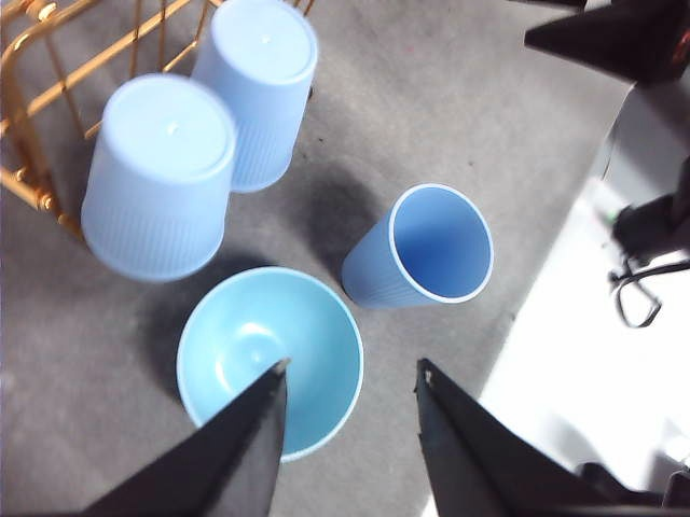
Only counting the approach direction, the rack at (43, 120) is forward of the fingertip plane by twenty-five centimetres.
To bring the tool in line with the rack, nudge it left.
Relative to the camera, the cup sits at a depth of thirty-nine centimetres.
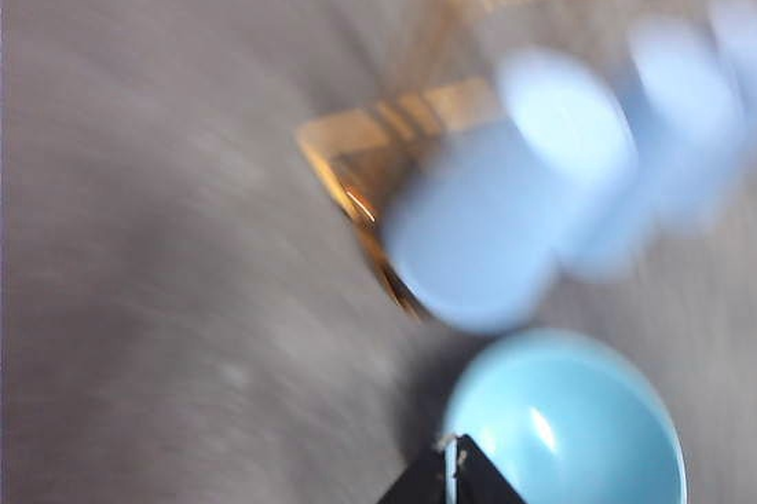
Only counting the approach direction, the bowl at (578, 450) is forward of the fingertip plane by eighteen centimetres.
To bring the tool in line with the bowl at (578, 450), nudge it right.
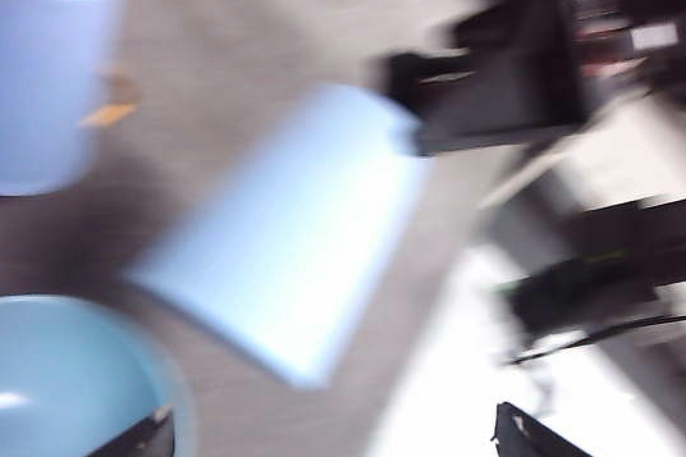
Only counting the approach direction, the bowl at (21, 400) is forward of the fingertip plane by thirteen centimetres.
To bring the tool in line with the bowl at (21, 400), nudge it left.
